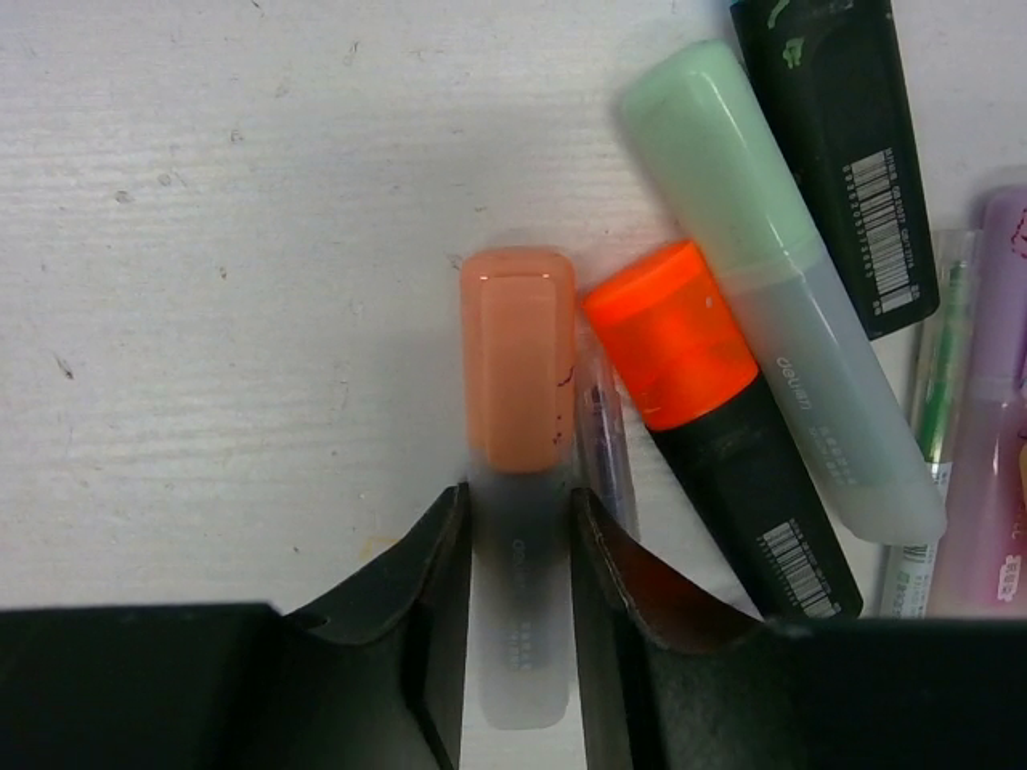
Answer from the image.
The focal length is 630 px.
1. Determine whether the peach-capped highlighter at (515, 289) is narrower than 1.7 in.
Yes
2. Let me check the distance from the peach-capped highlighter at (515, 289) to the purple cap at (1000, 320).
The peach-capped highlighter at (515, 289) and the purple cap at (1000, 320) sit about 4.2 in from each other.
